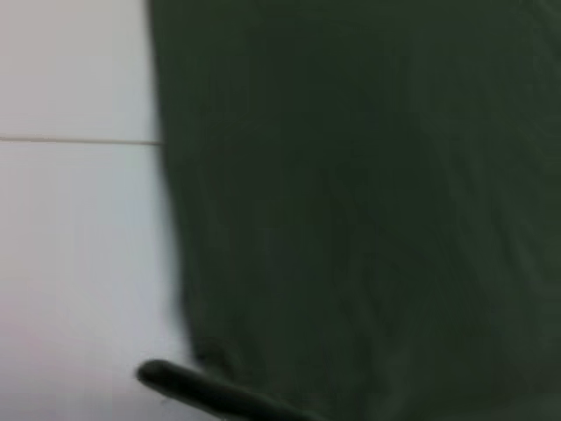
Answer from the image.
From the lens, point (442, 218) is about 0.409 m away.
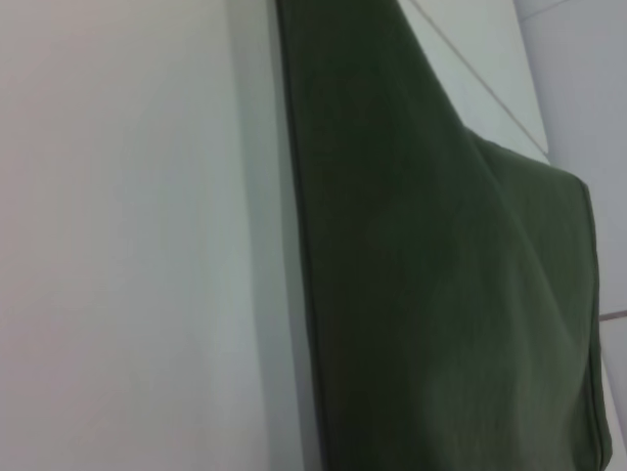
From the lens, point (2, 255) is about 0.123 m away.
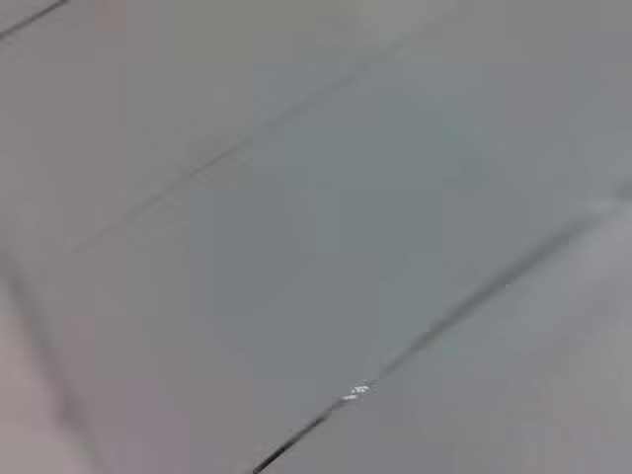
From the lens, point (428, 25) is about 0.888 m away.
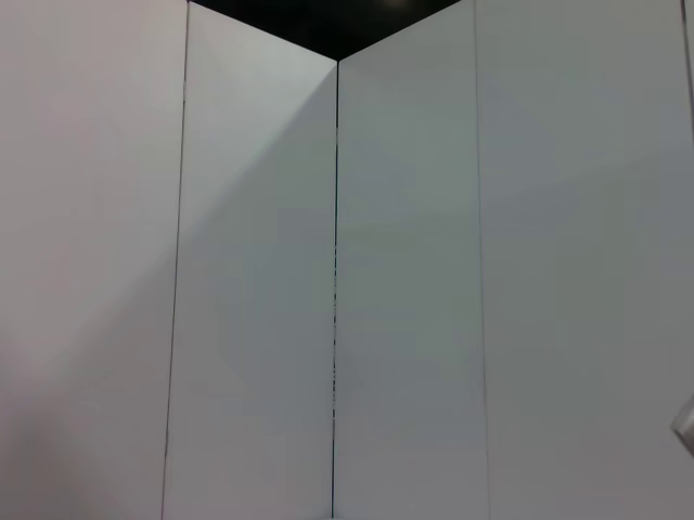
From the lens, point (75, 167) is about 1.128 m away.
